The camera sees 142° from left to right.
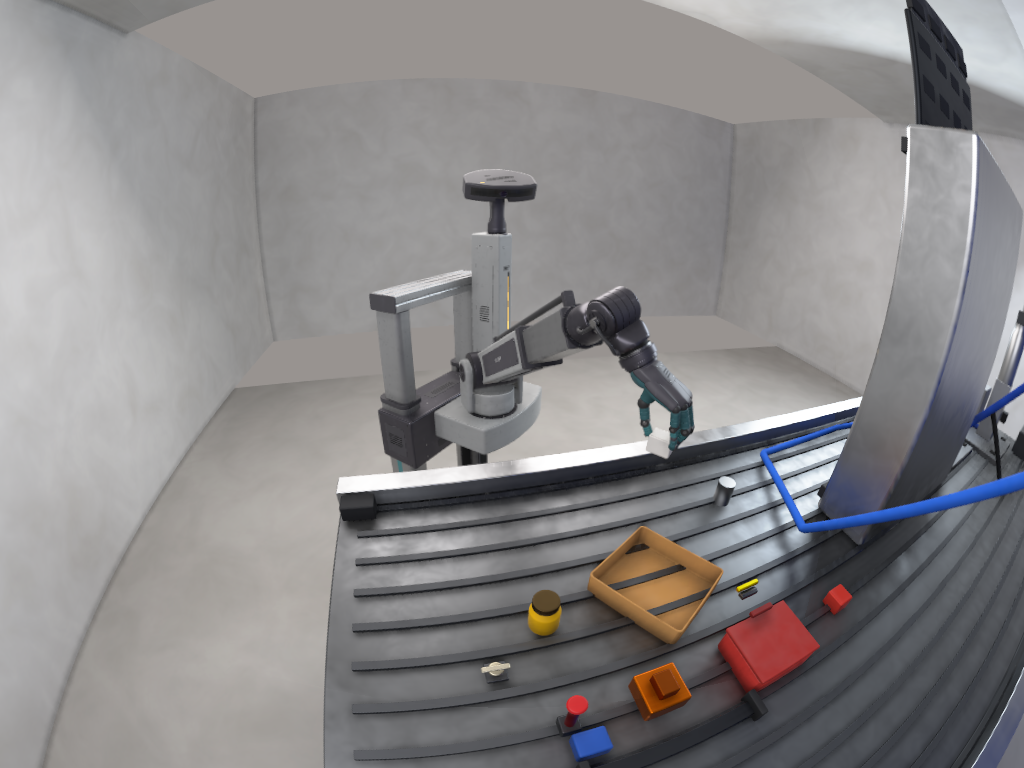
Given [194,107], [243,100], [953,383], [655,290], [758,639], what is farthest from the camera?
[655,290]

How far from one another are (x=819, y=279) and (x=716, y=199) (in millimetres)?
1997

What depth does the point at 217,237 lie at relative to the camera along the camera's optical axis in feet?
9.586

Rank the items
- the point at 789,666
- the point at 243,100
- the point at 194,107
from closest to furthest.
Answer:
the point at 789,666, the point at 194,107, the point at 243,100

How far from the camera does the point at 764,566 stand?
2.271ft

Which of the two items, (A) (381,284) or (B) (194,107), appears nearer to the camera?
(B) (194,107)

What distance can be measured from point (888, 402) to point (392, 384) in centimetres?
130.1

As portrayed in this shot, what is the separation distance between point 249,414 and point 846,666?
3.694m

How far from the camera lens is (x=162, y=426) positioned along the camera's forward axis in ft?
6.780

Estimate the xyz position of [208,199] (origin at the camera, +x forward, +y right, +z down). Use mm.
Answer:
(2661, -2649, -1611)

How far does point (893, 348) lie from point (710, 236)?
549.1 cm

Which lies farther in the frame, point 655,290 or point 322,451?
point 655,290

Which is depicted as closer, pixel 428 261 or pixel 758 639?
pixel 758 639

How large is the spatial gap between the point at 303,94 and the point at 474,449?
461.5 centimetres

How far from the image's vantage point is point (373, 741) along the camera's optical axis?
1.347 feet

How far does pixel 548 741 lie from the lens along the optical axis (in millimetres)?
429

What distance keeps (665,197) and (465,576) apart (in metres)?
5.471

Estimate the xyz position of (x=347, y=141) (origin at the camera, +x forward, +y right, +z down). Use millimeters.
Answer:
(3772, -1823, -2687)

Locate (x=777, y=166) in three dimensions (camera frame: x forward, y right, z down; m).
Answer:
(4.024, 3.421, -2.802)

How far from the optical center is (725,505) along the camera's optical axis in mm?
885

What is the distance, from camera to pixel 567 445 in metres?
2.653

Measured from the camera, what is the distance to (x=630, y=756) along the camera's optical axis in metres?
0.385

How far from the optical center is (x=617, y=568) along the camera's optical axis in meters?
0.735
